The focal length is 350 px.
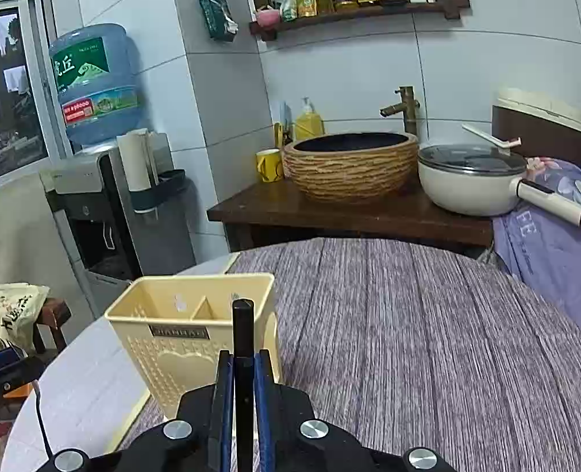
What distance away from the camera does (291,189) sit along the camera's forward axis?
112.7cm

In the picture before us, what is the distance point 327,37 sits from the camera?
3.616 feet

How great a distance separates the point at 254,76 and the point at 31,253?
1.023 m

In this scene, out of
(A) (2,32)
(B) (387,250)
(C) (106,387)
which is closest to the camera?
(C) (106,387)

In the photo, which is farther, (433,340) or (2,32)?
(2,32)

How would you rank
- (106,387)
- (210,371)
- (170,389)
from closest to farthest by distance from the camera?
(210,371)
(170,389)
(106,387)

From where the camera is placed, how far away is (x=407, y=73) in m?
1.041

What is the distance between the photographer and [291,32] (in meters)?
1.149

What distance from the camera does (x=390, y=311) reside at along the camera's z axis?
0.481 m

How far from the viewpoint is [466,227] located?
71.2cm

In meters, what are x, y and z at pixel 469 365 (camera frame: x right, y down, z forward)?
(0.216, 0.144, 0.359)

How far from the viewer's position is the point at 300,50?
1.166 meters

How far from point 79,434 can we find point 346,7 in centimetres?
124.0

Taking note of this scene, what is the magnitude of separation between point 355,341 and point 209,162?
79.3cm

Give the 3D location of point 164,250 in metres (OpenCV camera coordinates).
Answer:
(-0.418, 0.045, 1.124)

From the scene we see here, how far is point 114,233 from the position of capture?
0.977 m

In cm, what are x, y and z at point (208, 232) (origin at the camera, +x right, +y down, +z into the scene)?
(-27.6, -1.4, 118.3)

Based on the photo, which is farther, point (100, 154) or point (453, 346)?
point (100, 154)

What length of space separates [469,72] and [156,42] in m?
0.985

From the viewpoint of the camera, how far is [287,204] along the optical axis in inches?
38.94

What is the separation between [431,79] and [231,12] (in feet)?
2.354

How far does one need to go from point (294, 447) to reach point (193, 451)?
2.3 cm
